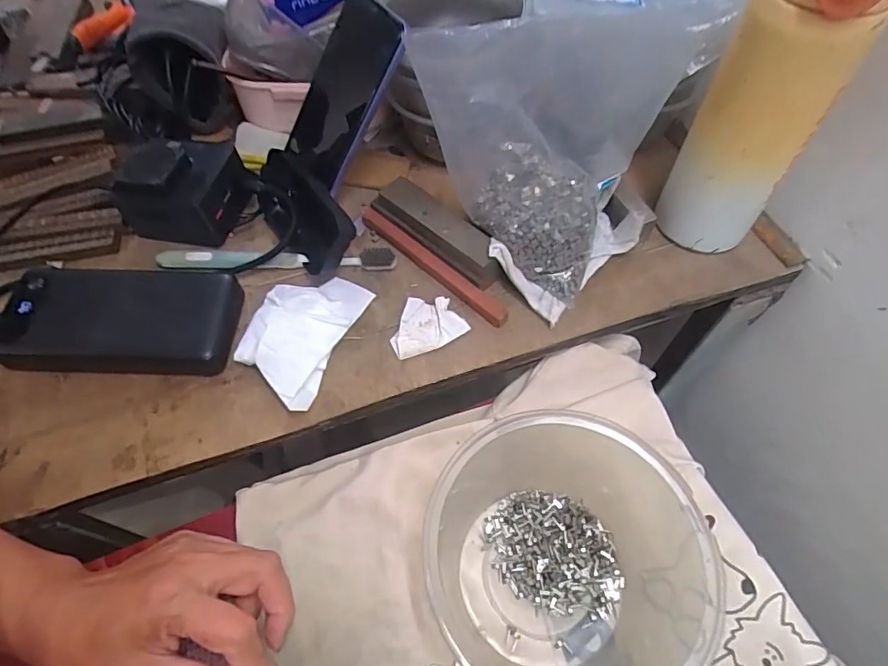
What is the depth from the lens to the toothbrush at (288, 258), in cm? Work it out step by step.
Edge pixels: (155, 258), (396, 258)
Actual size parallel to the image plane: about 18.5 cm
Size in pixels = 396 - 155 = 241 px
Focal length: about 510 px
Depth = focal length * actual size / size in pixels = 510 * 18.5 / 241 = 39.1 cm
